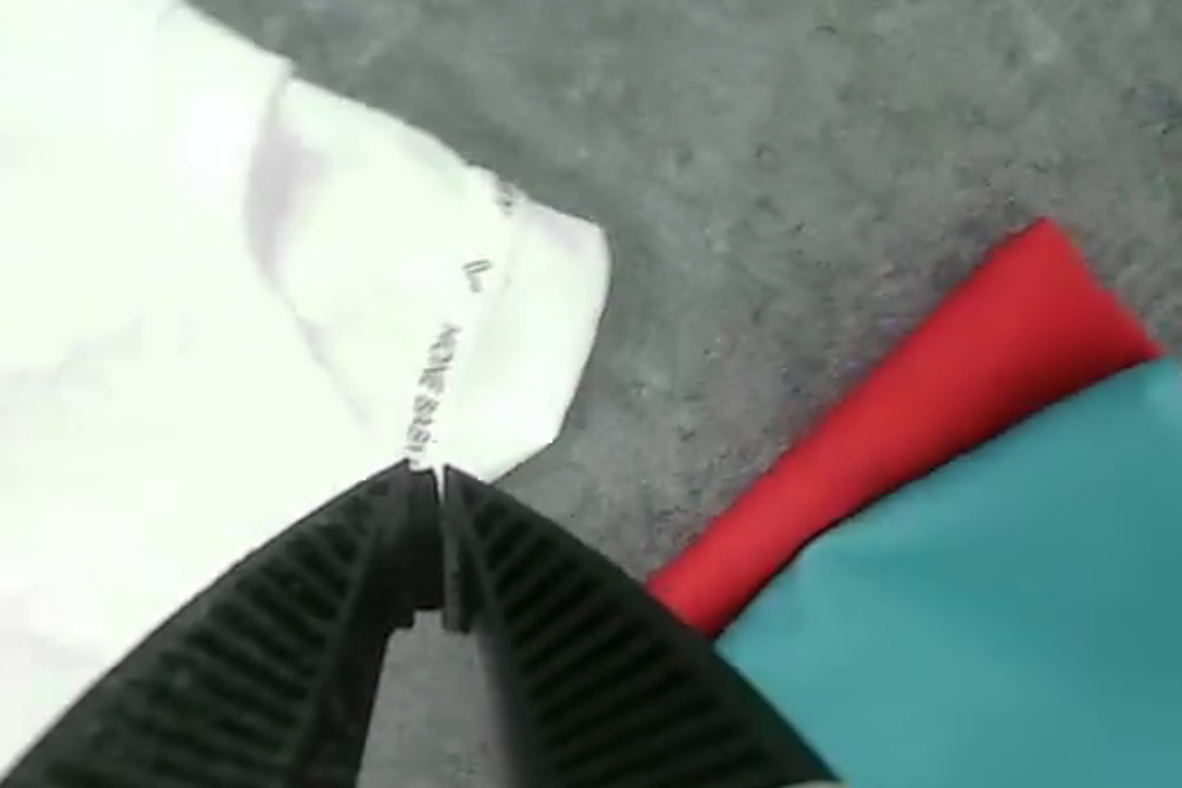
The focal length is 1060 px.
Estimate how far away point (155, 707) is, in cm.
9.0
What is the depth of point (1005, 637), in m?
0.198
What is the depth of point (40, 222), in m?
0.187
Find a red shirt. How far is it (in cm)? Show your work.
Position in the image: (912, 425)
Edge pixels: (693, 540), (1101, 286)
Size in the image = √((1101 - 693)² + (540 - 286)²) = 481 px
Real size ≈ 8.7 cm
Distance from the camera = focal length · real size / size in the image = 1060 · 8.7 / 481 = 19.2 cm
